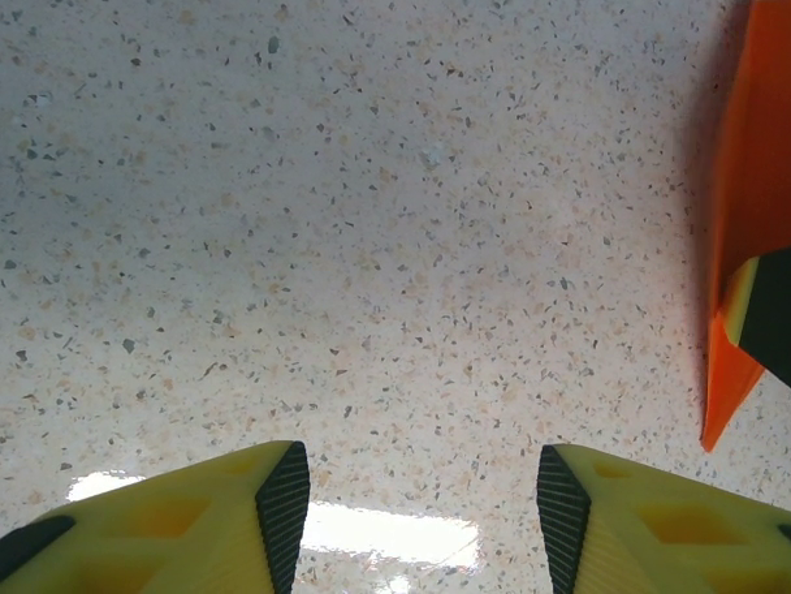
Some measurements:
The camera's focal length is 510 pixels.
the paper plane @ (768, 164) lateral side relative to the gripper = right
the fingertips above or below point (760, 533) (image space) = above
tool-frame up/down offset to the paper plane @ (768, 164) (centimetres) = up 1.7
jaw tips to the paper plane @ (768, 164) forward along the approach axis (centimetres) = 16.0
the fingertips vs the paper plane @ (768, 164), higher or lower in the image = lower
